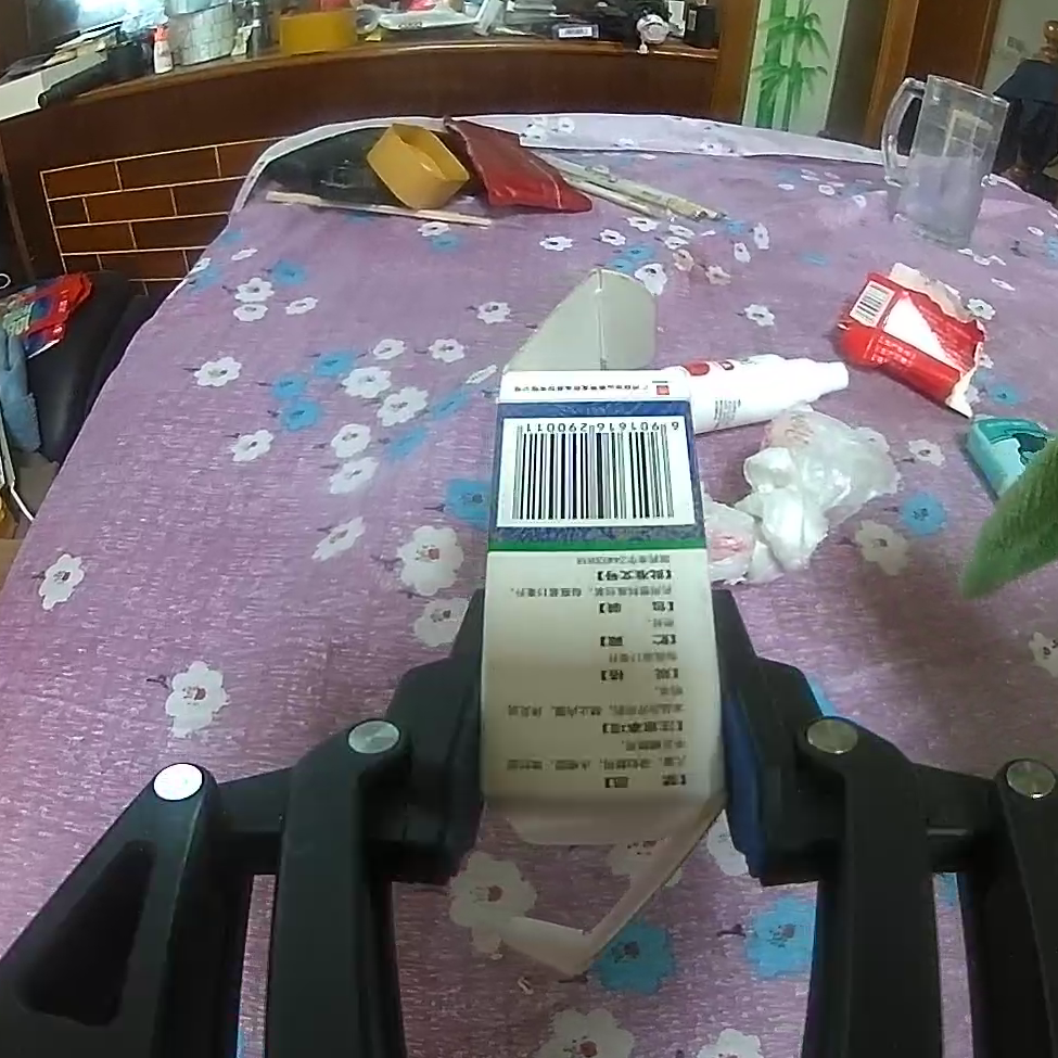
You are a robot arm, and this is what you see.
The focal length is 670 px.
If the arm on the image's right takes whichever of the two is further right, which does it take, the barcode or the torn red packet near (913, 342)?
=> The torn red packet
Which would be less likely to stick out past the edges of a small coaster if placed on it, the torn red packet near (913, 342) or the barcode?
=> The barcode
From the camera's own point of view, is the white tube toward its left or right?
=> Right
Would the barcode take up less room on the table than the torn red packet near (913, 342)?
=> Yes
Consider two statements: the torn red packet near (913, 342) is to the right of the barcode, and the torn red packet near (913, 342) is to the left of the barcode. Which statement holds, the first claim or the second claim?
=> The first claim
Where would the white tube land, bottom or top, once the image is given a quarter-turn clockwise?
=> Bottom
